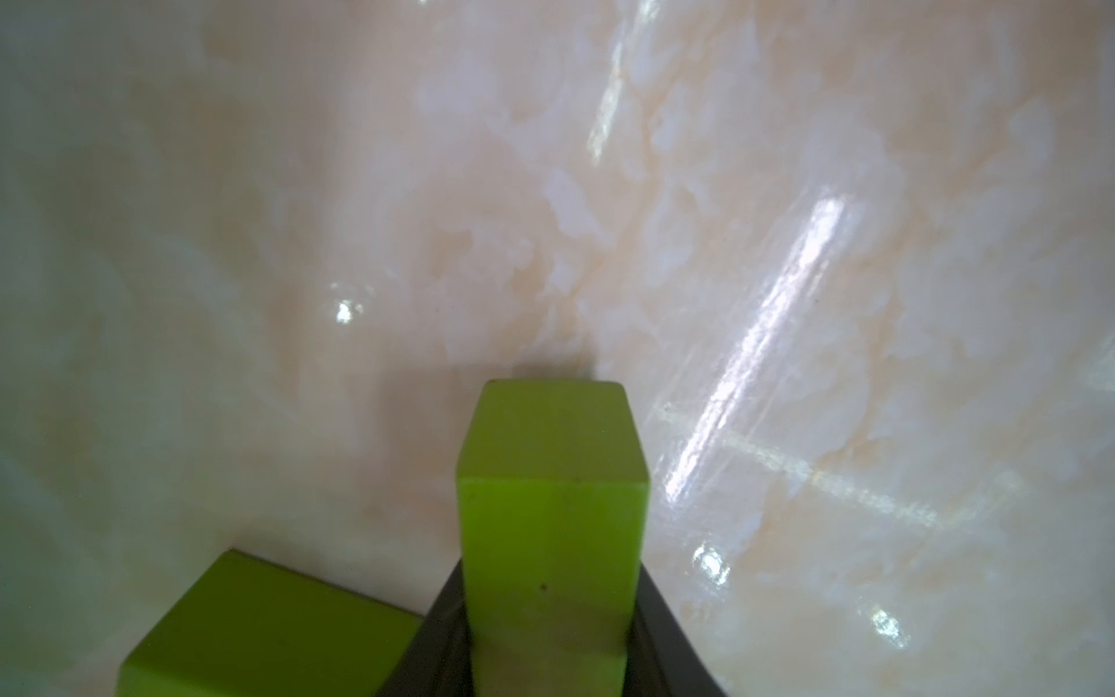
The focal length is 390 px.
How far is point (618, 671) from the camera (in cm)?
7.4
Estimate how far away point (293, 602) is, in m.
0.10
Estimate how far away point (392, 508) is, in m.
0.10
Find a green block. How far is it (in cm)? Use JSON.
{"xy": [540, 526], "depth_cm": 6.3}
